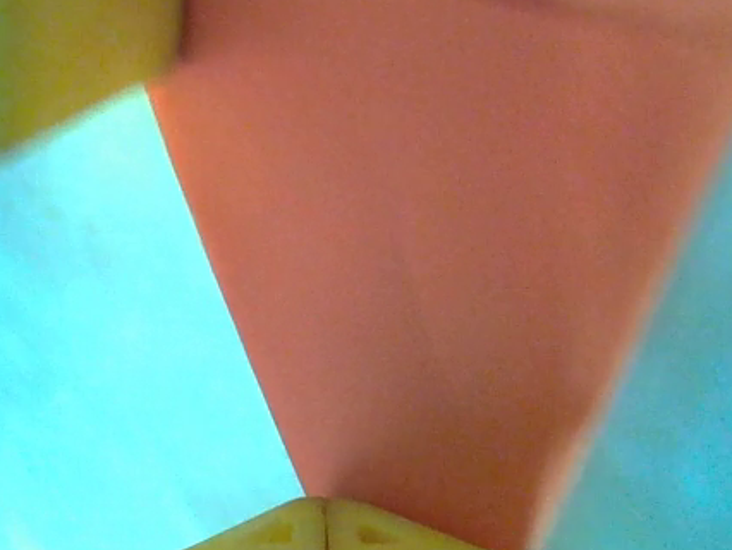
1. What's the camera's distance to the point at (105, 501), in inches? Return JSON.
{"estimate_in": 4.9}
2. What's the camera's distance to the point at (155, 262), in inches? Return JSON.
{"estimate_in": 4.2}
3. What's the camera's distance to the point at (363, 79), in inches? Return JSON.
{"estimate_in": 3.2}
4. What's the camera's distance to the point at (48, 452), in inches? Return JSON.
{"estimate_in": 5.3}
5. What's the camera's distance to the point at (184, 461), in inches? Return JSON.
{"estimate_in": 4.3}
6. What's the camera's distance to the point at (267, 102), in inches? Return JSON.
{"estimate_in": 3.5}
